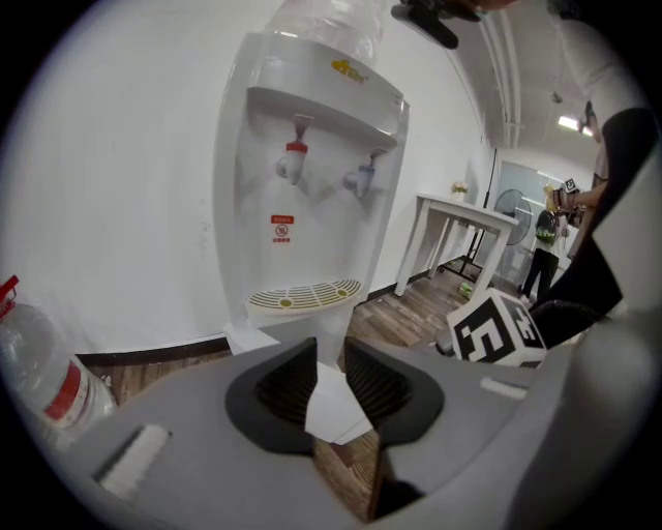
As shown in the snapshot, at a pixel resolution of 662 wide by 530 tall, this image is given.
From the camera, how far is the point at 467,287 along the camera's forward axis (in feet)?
4.278

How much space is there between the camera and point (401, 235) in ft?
3.068

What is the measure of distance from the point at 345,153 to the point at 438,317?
1.162 metres

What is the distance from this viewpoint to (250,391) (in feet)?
0.141

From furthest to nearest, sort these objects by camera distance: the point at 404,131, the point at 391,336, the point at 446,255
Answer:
the point at 446,255 → the point at 391,336 → the point at 404,131

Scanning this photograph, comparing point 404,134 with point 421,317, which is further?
point 421,317

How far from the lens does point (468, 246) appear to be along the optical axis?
8.683ft

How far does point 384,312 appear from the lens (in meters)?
0.923

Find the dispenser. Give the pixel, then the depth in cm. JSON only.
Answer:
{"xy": [309, 186], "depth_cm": 22.1}

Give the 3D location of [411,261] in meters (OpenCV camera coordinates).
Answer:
(0.559, -0.012, 1.033)

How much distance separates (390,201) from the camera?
0.271m

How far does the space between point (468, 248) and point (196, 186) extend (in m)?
3.988

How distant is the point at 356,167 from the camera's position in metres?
0.238

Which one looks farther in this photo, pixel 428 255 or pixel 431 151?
pixel 428 255

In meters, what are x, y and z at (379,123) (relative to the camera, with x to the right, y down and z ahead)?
(0.073, -0.217, 0.189)

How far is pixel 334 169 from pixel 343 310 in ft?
1.068

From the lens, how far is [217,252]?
17.0cm
